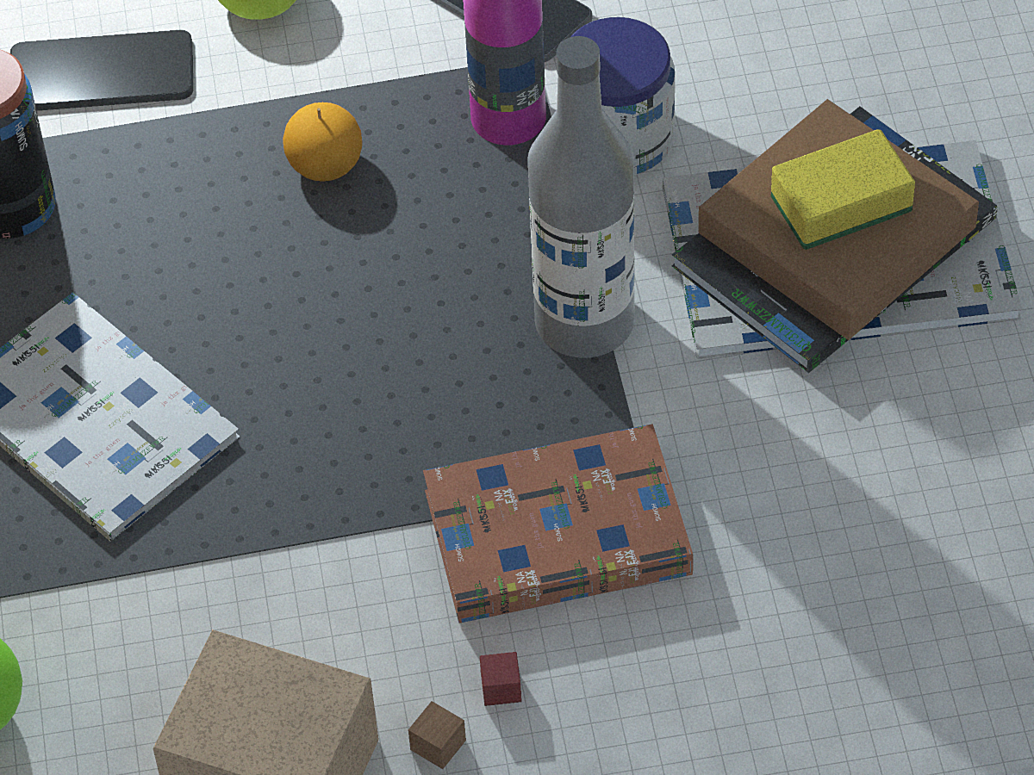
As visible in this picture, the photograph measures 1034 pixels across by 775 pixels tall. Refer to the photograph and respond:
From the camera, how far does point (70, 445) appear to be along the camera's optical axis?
8.122 ft

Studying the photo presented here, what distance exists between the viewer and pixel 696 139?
8.688ft

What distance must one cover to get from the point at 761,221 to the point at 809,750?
0.43 meters

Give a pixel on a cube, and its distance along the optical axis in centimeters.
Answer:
(500, 678), 232.9 centimeters

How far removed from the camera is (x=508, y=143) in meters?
2.65

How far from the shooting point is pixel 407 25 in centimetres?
272.9

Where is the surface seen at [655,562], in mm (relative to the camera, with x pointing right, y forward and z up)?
(98, 2381, -125)

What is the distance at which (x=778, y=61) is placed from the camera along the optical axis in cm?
269.3

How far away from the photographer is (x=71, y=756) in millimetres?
2334

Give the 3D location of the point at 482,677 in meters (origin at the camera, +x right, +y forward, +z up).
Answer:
(-0.024, 2.330, -0.202)

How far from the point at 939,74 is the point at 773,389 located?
1.123 ft

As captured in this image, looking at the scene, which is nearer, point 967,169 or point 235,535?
point 235,535

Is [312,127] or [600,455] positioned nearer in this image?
[600,455]

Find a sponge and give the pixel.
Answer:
[842, 189]

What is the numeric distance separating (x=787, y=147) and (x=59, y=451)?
59.9 centimetres

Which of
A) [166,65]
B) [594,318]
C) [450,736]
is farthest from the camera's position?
[166,65]

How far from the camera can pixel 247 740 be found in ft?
7.35

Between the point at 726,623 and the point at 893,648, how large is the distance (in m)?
0.12

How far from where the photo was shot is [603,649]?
7.780 feet
